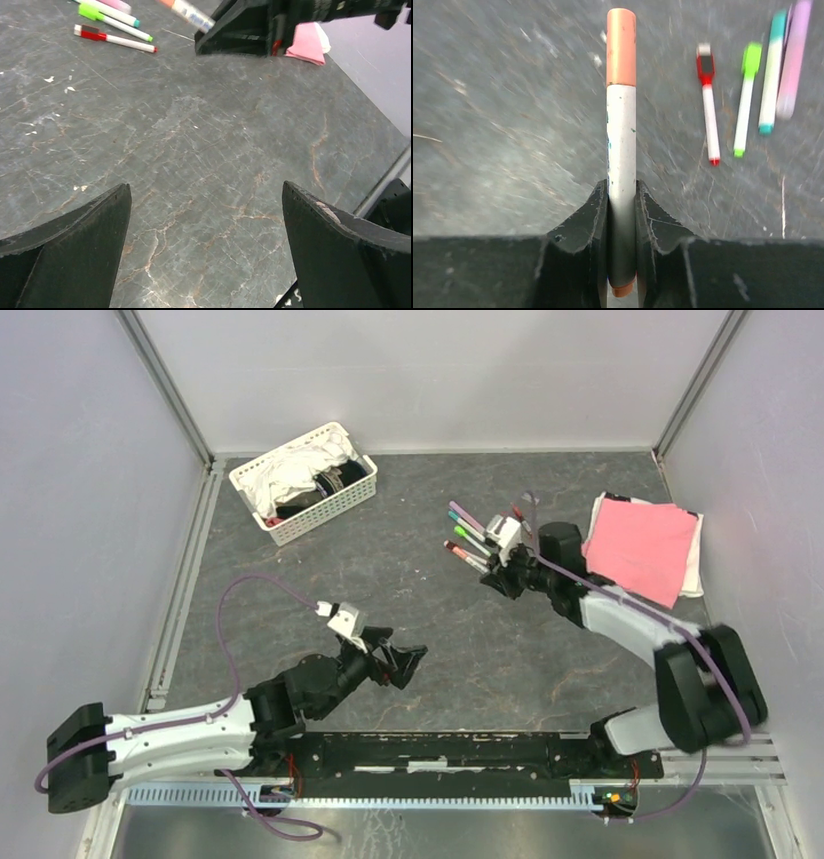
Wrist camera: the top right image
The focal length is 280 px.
> Checking: how far is the tabletop seen at (483, 128) from my camera right now? Measure in meters. Roughly is fine. Reply in plain English.
About 0.25m from the camera.
> I want to know how far the spot at (533, 205) is from the camera. Measure in meters. Roughly is fine. Reply in plain English.
0.24m or so.
> Tell me if the spot at (422, 140) is beyond 0.1m from the camera.
yes
> What's the depth of the spot at (457, 46) in this frame? Measure in meters. Roughly is fine. Reply in plain English.
Its depth is about 0.26m.
> what's the real distance the spot at (533, 205) to the tabletop seen at (483, 128)
Measure in meters. Roughly is fine. Reply in plain English.
That's roughly 0.08m.
> Where along the depth axis is the spot at (433, 160), counting from the camera? Measure in meters. Roughly is fine. Reply in plain English.
Its depth is about 0.24m.
